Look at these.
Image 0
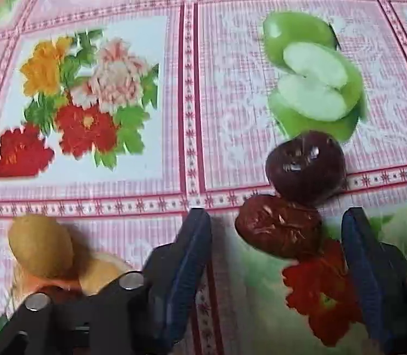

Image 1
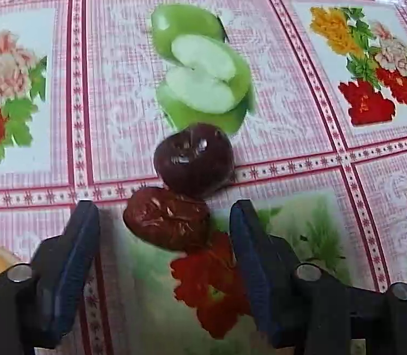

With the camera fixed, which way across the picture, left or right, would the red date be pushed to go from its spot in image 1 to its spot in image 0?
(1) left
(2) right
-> 2
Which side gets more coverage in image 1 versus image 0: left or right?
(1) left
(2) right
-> 2
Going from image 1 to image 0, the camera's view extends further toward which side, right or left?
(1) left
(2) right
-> 1
